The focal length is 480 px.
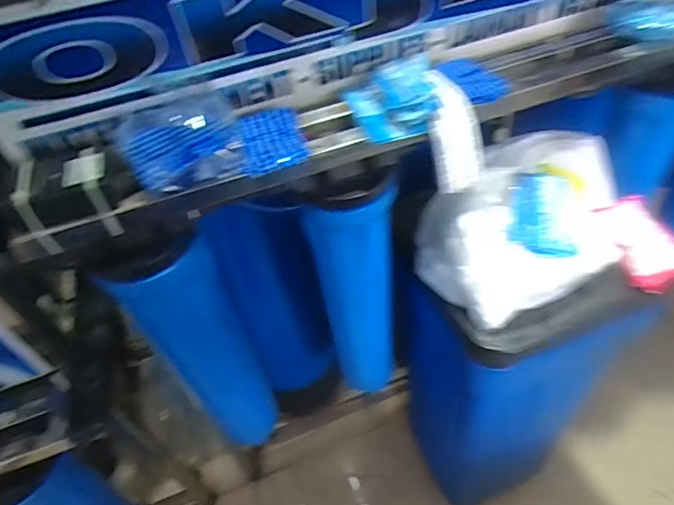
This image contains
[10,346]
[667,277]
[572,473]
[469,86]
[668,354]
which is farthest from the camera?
[668,354]

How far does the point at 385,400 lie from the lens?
1314mm

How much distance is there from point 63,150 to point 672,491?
1.484 meters

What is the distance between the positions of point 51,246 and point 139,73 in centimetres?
19.4

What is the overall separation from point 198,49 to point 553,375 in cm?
64.5

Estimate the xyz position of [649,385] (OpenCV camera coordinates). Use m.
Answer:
(0.877, 0.371, 1.312)

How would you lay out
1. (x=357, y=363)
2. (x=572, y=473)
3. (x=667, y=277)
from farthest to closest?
(x=572, y=473)
(x=357, y=363)
(x=667, y=277)

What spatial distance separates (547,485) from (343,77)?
1.083m

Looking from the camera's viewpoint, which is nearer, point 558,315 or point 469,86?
point 469,86

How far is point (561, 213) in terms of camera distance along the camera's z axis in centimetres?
61.3

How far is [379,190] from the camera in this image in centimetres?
56.5

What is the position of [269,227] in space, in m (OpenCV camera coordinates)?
(-0.113, -0.042, 0.810)

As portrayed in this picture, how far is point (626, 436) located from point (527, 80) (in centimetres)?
111.0

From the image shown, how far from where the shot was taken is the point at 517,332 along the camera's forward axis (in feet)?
1.976

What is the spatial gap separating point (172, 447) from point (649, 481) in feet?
3.979

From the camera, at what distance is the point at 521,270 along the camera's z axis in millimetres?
596

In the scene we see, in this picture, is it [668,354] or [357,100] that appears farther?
[668,354]

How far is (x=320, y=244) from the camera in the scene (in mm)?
616

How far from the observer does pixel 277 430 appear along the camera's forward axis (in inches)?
49.20

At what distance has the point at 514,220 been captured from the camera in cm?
61.0

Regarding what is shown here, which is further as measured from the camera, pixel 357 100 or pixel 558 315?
pixel 558 315

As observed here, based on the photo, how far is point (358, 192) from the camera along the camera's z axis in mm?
560

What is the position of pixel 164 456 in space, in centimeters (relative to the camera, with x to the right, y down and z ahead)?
(-42.1, 50.2, 119.0)
